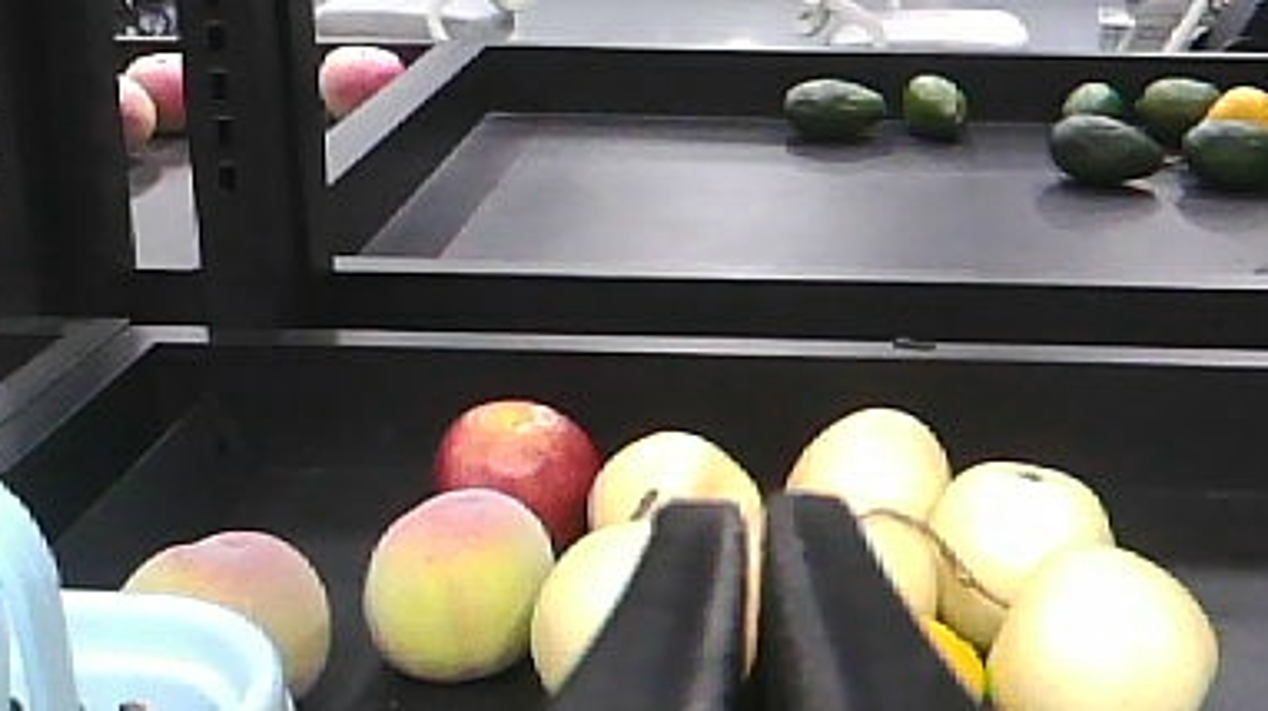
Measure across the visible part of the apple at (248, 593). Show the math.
True size: about 7.2 cm
Endpoints: (172, 545), (330, 644)
Apparent size = sqrt((330 - 172)^2 + (644 - 545)^2) = 186 px
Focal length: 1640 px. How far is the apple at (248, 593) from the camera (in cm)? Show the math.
Depth = focal length * true size / apparent size = 1640 * 7.2 / 186 = 63.5 cm
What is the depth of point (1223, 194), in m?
1.374
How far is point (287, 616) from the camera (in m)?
0.631
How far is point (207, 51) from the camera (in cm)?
84.7
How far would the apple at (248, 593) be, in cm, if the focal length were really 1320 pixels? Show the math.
Depth = focal length * true size / apparent size = 1320 * 7.2 / 186 = 51.1 cm
